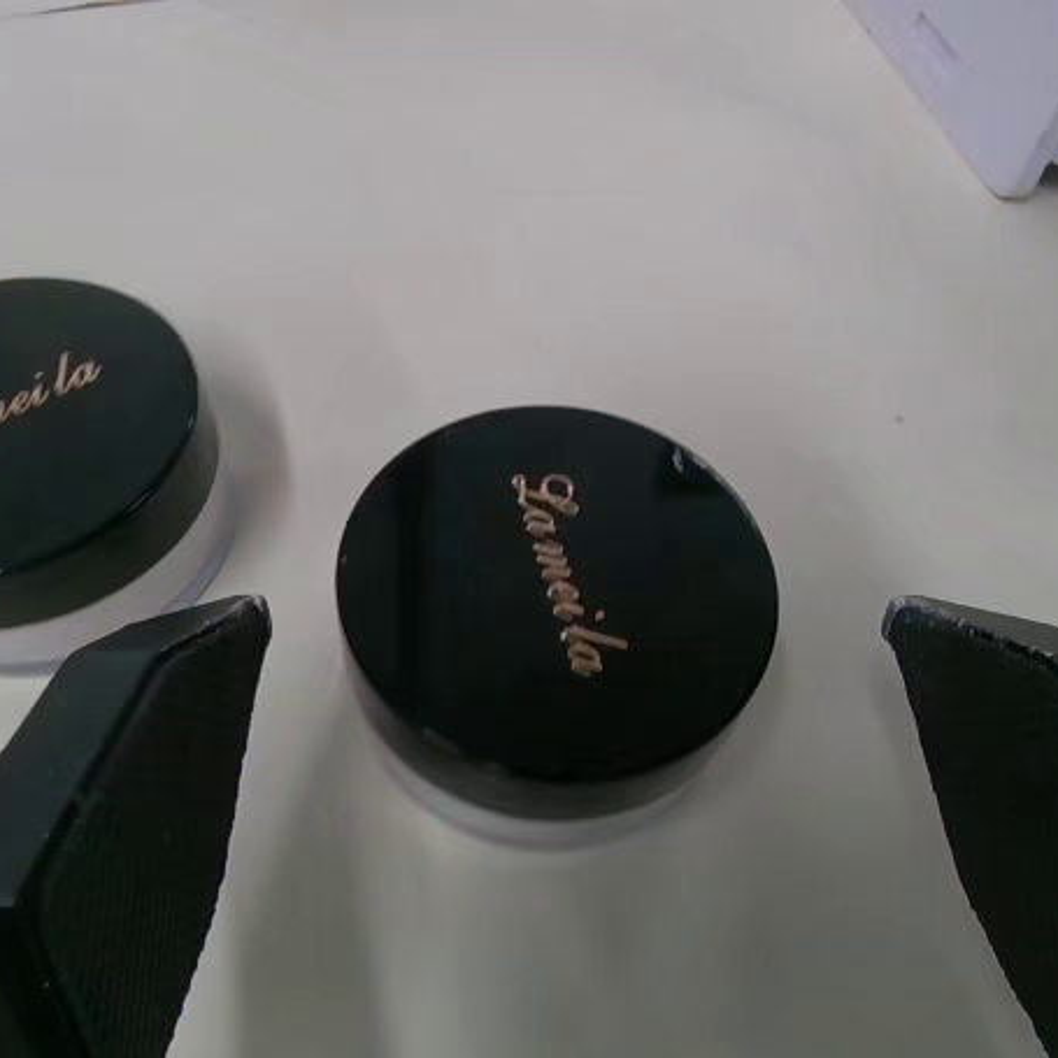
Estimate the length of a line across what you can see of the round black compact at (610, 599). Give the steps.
Physical size ≈ 4.9 cm
Edges: (354, 677), (768, 552)
Size in pixels = √((768 − 354)² + (677 − 552)²) = 432 px
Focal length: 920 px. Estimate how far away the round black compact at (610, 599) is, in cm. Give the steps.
Distance = focal length × physical size ÷ size in pixels = 920 × 4.9 ÷ 432 = 10.4 cm
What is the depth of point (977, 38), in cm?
19.2
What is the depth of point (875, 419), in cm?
15.7
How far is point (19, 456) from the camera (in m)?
0.113
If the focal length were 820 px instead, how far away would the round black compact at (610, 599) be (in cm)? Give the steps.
Distance = focal length × physical size ÷ size in pixels = 820 × 4.9 ÷ 432 = 9.3 cm
